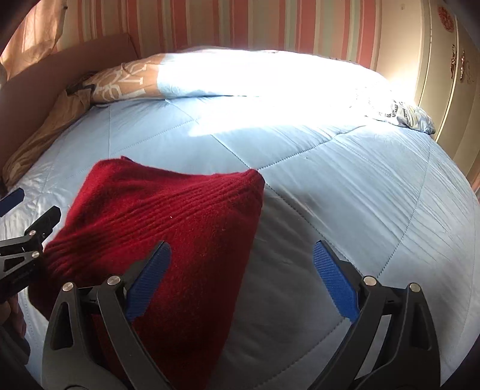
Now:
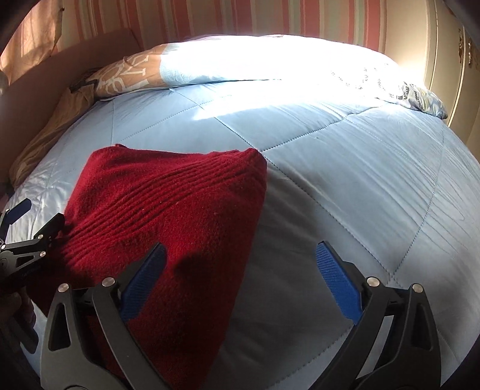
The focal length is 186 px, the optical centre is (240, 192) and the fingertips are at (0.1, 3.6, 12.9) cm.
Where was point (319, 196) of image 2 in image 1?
[307, 214]
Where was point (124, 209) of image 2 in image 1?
[133, 221]
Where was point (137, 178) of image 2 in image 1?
[147, 196]
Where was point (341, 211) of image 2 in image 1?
[327, 228]
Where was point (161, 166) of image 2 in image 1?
[170, 186]
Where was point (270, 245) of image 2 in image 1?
[264, 257]
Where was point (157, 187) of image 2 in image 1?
[167, 204]
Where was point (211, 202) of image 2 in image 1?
[219, 218]
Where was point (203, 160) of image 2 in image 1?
[207, 180]
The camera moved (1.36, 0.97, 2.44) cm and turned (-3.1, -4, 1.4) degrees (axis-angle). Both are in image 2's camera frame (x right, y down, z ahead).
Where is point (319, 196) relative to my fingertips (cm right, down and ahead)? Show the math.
Same point in image 1: (307, 214)
Lens distortion: small
With the camera's turn undone = (307, 214) rotated by (3.1, 4, -1.4) degrees = (322, 202)
Disparity in y = 202 - 196 = 6 px, too small to triangulate
Depth by eye: about 21.4 cm
Right of the camera: about 9.7 cm
Down from the camera: about 0.6 cm
From the fingertips = (right, down, depth) - fingertips = (9.7, 0.6, 21.4) - (0.1, 3.6, 12.9) = (9.6, -3.0, 8.5) cm
Is that point where the fingertips would close? no
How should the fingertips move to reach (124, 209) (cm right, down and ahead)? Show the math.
Same point in image 1: (133, 221)
Lens distortion: too large to triangulate
Depth by eye: about 13.6 cm
Right of the camera: about -10.0 cm
Down from the camera: about 1.5 cm
From the fingertips = (right, down, depth) - fingertips = (-10.0, 1.5, 13.6) - (0.1, 3.6, 12.9) = (-10.1, -2.1, 0.7) cm
Is that point where the fingertips would close? no
